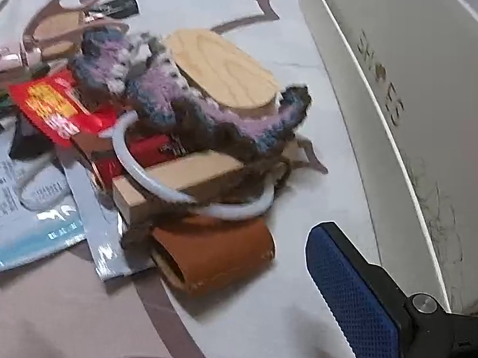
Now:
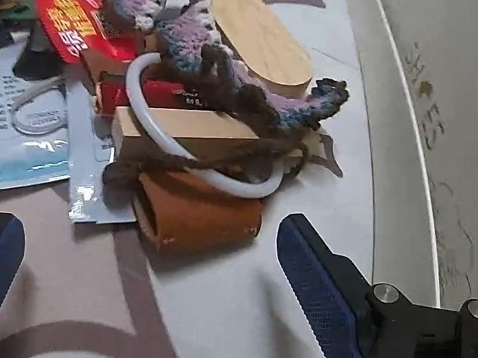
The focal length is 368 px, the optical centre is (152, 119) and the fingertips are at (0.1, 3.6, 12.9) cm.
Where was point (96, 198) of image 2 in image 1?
[117, 255]
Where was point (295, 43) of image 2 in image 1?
[255, 64]
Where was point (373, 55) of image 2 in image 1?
[331, 50]
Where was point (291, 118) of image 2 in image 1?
[268, 137]
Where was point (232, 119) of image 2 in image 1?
[216, 154]
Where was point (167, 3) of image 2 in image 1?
[132, 62]
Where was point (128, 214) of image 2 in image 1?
[148, 263]
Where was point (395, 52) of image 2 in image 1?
[347, 44]
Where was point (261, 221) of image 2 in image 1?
[272, 238]
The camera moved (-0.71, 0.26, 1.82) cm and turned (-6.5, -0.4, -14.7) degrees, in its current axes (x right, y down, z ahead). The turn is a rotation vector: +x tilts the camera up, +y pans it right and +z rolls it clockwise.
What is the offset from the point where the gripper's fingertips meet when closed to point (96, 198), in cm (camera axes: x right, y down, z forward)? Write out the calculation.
Match in image 1: (117, 255)
Lens distortion: small
With the camera's turn undone = (117, 255) rotated by (6.5, 0.4, 14.7) degrees = (94, 197)
Parallax in x = 94 − 96 = -2 px, too small to triangulate
Depth by eye ≈ 13.6 cm
Right of the camera = (x − centre x) × depth / focal length = (96 − 152) × 13.6 / 368 = -2.1 cm
Down from the camera = (y − centre y) × depth / focal length = (198 − 119) × 13.6 / 368 = 2.9 cm
From the fingertips = (right, down, depth) − fingertips = (-2.1, 2.9, 13.6) − (0.1, 3.6, 12.9) = (-2.2, -0.7, 0.7) cm
Between the fingers? maybe
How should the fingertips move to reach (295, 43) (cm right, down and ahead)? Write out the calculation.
Match in image 1: (255, 64)
Lens distortion: too large to triangulate
Depth by eye ≈ 19.4 cm
Right of the camera ≈ 8.1 cm
Down from the camera ≈ -4.3 cm
From the fingertips = (right, down, depth) − fingertips = (8.1, -4.3, 19.4) − (0.1, 3.6, 12.9) = (8.0, -7.9, 6.5) cm
Between the fingers? no
